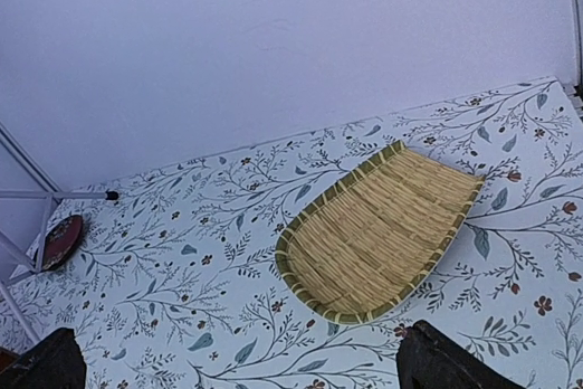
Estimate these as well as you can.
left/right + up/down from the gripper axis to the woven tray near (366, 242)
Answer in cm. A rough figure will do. right: 14 centimeters, down: 15 centimeters
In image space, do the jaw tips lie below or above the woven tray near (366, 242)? below
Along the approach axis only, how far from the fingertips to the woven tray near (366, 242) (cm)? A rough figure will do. about 24 centimeters
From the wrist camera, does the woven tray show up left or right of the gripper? right
